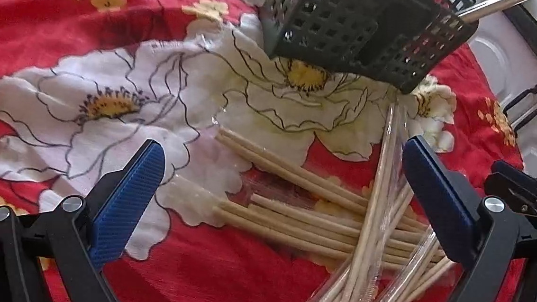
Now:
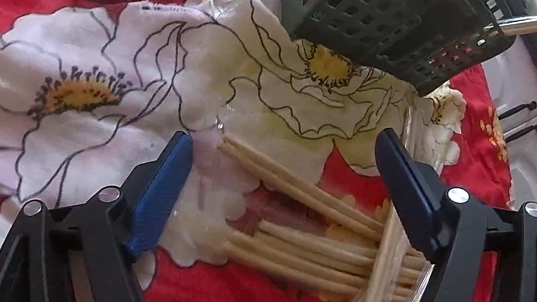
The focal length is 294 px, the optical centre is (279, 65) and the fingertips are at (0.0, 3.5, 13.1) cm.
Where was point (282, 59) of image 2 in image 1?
[263, 74]
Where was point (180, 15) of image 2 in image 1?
[180, 49]
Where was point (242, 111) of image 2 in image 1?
[235, 114]
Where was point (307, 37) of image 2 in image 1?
[283, 54]
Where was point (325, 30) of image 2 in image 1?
[298, 47]
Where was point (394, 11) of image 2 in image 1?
[351, 21]
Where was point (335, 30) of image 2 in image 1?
[307, 46]
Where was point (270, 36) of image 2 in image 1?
[252, 57]
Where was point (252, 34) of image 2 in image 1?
[237, 58]
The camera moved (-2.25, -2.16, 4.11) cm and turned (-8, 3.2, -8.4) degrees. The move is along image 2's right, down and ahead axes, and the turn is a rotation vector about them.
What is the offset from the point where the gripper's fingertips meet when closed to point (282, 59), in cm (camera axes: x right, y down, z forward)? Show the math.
Same point in image 1: (263, 74)
Lens distortion: small
With the camera's turn undone = (263, 74) rotated by (8, -3.2, 8.4) degrees = (248, 29)
Shift in x = 248 − 282 = -34 px
Pixels from centre = 248 − 279 = -31 px
Depth = (focal length × move right − pixels from centre × move ahead) / shift = (294 × (-2.25) − (-31) × 4.11) / (-34) = (-661.5 − (-127.41)) / (-34) = -534.09 / (-34) = 15.7 cm
Right of the camera = (x − centre x) × depth / focal length = (282 − 279) × 15.7 / 294 = 0.2 cm
Down from the camera = (y − centre y) × depth / focal length = (59 − 65) × 15.7 / 294 = -0.3 cm
From the fingertips = (right, down, depth) − fingertips = (0.2, -0.3, 15.7) − (0.0, 3.5, 13.1) = (0.2, -3.8, 2.6) cm
Would closing now pinch that exact spot? no
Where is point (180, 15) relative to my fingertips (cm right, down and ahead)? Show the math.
Same point in image 1: (180, 49)
Lens distortion: small
With the camera's turn undone = (180, 49) rotated by (8, -3.2, 8.4) degrees = (166, -10)
Shift in y = -10 − 15 = -25 px
Pixels from centre = -10 − 65 = -75 px
Depth = (focal length × move down − pixels from centre × move ahead) / shift = (294 × (-2.16) − (-75) × 4.11) / (-25) = (-635.04 − (-308.25)) / (-25) = -326.79 / (-25) = 13.1 cm
Right of the camera ≈ -4.6 cm
Down from the camera ≈ -2.3 cm
From the fingertips = (right, down, depth) − fingertips = (-4.6, -2.3, 13.1) − (0.0, 3.5, 13.1) = (-4.6, -5.8, 0.0) cm
Would closing now pinch that exact spot? no
